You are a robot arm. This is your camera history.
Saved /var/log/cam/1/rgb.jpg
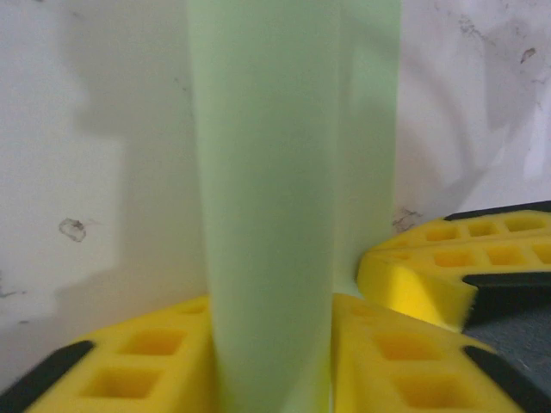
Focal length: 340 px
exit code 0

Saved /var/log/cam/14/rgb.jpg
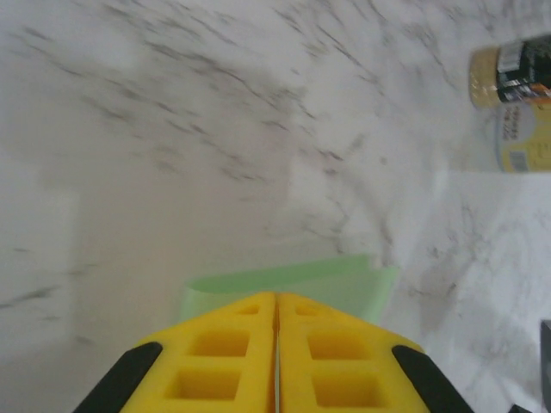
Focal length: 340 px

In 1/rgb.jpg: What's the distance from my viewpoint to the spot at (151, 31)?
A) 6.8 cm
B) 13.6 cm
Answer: A) 6.8 cm
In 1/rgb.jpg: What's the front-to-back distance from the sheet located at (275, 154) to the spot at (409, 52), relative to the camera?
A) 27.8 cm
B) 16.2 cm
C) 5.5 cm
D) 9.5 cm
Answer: C) 5.5 cm
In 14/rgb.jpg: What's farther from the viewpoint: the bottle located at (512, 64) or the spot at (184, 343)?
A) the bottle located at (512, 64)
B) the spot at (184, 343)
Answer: A) the bottle located at (512, 64)
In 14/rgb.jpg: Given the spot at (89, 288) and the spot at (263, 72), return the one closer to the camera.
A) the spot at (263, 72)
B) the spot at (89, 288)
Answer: B) the spot at (89, 288)
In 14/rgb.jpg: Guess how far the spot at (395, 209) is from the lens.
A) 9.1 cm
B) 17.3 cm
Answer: B) 17.3 cm
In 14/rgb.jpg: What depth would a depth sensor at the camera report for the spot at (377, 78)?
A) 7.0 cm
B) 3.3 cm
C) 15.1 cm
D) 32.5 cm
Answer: C) 15.1 cm
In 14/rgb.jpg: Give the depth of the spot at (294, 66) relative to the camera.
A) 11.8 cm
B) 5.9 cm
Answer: A) 11.8 cm
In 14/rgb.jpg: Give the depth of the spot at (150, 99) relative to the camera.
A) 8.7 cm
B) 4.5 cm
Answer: A) 8.7 cm
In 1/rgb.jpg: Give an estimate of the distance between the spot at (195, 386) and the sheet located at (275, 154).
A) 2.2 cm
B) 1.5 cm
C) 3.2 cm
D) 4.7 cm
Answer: D) 4.7 cm
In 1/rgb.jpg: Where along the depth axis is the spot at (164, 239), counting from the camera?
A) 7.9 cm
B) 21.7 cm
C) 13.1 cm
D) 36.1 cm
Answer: A) 7.9 cm
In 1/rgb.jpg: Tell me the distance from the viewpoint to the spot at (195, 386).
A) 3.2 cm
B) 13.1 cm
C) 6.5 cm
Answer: C) 6.5 cm
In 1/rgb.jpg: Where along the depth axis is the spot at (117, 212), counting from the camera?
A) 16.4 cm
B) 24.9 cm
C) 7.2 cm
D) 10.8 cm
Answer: C) 7.2 cm
